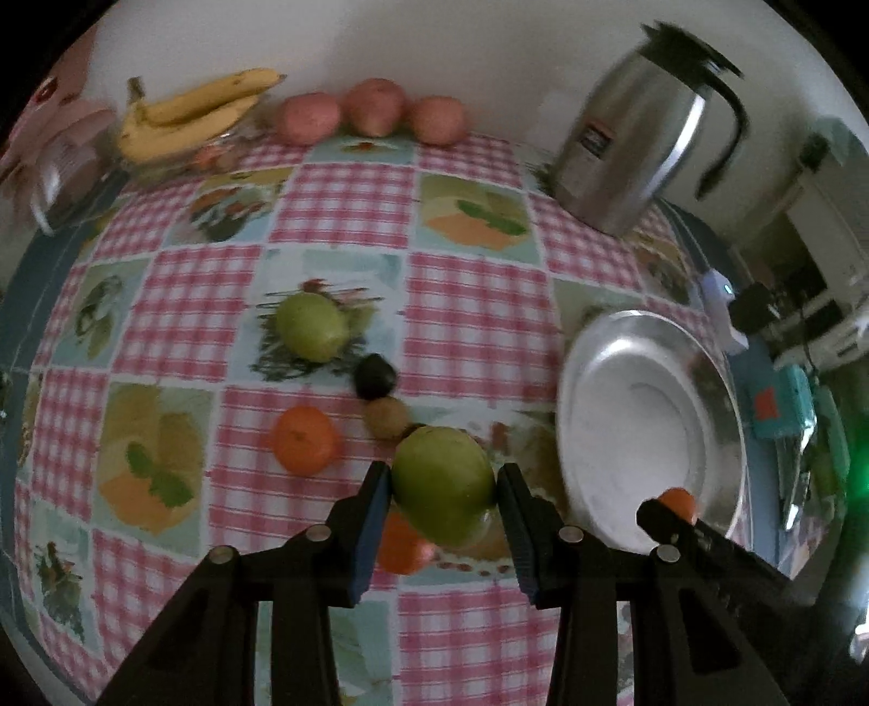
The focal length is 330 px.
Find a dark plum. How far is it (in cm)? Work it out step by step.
Pixel: (375, 376)
Opposite edges: (368, 354), (380, 399)
Span in the image = sqrt((380 - 368)**2 + (399 - 354)**2) = 47 px
Physical span ~ 2.8 cm
Distance from the camera = focal length * physical span / span in the image = 330 * 2.8 / 47 = 19.7 cm
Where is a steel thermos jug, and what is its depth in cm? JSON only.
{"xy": [630, 158], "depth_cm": 23.2}
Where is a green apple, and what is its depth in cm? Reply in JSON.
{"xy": [443, 489], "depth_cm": 10.2}
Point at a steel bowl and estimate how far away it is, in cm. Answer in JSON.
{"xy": [706, 380], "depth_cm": 25.2}
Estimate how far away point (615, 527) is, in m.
0.204
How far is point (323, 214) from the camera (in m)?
0.251
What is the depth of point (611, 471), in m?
0.221
